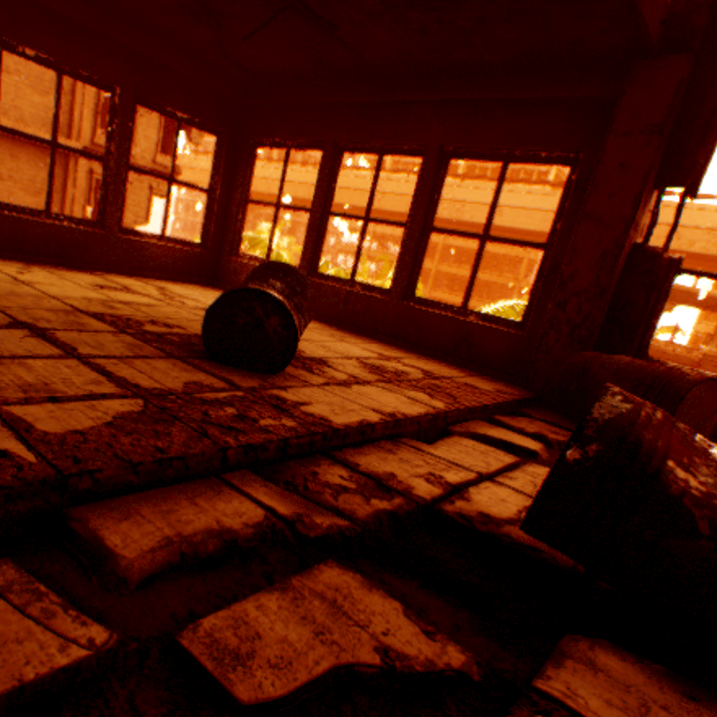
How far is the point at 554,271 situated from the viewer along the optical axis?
477 centimetres

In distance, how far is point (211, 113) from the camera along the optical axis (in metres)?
6.68

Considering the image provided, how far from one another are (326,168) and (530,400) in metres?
3.62

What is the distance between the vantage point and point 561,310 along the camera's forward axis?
454 cm

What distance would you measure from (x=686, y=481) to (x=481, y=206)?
1766 inches

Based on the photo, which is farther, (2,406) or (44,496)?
(2,406)

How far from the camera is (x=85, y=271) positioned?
5.65 meters

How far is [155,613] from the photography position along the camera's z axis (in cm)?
110

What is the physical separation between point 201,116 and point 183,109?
27 centimetres

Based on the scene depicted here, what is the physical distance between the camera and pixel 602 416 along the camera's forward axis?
1515 millimetres

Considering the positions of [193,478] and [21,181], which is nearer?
[193,478]

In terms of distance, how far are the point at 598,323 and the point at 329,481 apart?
3.34 m

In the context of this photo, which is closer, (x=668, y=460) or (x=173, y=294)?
(x=668, y=460)

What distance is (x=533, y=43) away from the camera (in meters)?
4.27

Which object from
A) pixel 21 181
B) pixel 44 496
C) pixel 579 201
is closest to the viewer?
pixel 44 496

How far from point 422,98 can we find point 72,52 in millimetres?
3542

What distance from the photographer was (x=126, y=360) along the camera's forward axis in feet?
8.28

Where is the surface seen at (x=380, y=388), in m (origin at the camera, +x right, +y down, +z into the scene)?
(0.13, 0.20, 3.31)

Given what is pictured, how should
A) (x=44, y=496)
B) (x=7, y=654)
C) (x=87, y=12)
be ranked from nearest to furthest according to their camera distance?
1. (x=7, y=654)
2. (x=44, y=496)
3. (x=87, y=12)

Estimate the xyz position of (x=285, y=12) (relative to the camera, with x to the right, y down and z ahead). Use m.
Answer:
(-0.62, -2.85, 4.50)

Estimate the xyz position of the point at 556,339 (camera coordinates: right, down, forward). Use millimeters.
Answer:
(1636, -139, 4552)

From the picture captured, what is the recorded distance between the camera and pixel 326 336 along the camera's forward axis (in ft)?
16.6

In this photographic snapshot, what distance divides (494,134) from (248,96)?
3.42 m
